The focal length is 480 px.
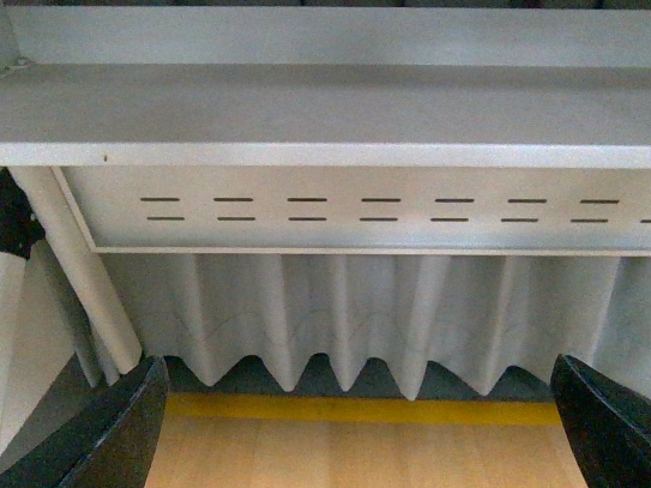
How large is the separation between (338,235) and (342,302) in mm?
122

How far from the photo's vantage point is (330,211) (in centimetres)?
56.0

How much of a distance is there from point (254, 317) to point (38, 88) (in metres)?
0.423

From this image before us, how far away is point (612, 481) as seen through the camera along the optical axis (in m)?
0.082

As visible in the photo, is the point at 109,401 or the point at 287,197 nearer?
the point at 109,401

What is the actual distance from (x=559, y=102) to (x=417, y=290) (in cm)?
29.8

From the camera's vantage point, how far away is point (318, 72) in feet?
1.694

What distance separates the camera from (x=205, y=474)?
69.7 cm

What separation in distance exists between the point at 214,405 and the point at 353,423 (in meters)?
0.241

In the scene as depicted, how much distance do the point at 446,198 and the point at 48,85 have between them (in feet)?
1.413

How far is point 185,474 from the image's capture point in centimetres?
69.6

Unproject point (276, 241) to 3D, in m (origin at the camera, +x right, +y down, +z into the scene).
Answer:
(-0.060, -0.003, 0.579)

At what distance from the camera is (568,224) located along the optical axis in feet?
1.950

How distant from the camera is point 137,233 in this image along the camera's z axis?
554mm

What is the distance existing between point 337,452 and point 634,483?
2.369 ft

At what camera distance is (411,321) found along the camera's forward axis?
2.253ft

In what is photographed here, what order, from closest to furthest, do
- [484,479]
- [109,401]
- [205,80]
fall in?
[109,401] → [205,80] → [484,479]

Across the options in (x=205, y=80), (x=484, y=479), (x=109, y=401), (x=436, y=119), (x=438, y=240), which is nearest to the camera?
(x=109, y=401)

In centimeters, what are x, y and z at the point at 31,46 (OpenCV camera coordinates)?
(-32.2, -21.7, 51.6)

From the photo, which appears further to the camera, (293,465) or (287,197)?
(293,465)

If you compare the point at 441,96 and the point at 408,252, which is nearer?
the point at 441,96

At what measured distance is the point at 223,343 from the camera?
74.6cm

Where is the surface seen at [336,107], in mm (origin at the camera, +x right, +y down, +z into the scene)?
(9, -122, 431)
